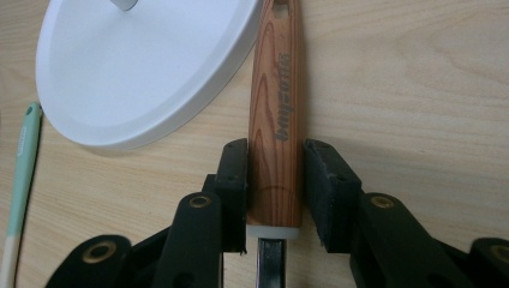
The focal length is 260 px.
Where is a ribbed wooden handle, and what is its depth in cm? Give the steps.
Position in the image: (274, 204)
Edges: (250, 112), (301, 113)
Apparent size = √((301 − 250)² + (113 − 112)²) = 51 px
Physical size ≈ 1.8 cm
Distance from the camera = focal length × physical size ÷ apparent size = 260 × 1.8 ÷ 51 = 9.2 cm
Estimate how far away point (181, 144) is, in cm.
14.6
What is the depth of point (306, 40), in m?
0.127
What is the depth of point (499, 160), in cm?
8.8
